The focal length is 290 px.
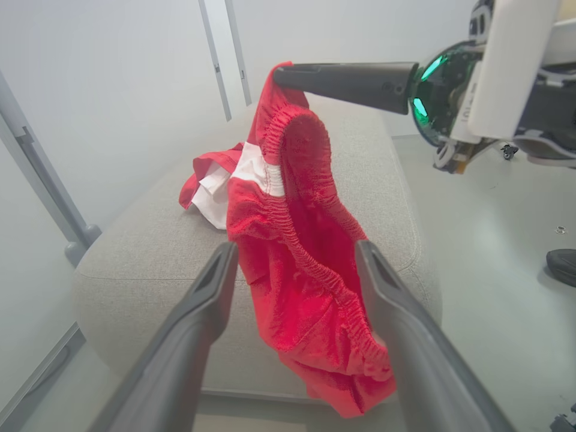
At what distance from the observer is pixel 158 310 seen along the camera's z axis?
0.401 m

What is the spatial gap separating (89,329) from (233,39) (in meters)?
1.316

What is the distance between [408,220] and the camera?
0.416 metres

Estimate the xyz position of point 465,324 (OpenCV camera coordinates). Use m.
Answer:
(0.397, 0.242, 0.620)

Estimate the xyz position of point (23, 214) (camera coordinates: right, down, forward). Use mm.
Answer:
(-556, -3, 621)

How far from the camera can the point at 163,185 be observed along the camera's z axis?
621 millimetres

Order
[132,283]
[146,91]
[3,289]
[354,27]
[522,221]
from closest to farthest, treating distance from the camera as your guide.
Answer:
[132,283], [3,289], [522,221], [146,91], [354,27]

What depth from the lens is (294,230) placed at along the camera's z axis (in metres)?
0.194

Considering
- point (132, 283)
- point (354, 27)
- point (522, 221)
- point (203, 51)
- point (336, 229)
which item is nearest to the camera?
point (336, 229)

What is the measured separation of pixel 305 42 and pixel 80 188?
1.044 m

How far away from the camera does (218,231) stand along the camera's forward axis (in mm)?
429

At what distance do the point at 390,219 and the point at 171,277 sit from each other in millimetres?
311

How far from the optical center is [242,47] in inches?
53.29

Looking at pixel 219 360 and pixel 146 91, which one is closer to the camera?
pixel 219 360

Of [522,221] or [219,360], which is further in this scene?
[522,221]

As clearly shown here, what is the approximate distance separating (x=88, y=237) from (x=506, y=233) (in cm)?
118.5

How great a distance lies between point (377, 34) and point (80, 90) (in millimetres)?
1083

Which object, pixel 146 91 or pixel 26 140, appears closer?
pixel 26 140

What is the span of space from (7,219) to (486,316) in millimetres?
1039

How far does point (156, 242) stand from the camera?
0.441 meters

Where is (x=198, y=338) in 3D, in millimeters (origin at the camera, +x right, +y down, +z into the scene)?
(-23, 32, 76)

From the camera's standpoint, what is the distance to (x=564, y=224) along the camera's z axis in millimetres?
834

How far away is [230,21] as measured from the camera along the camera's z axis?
130.4 centimetres
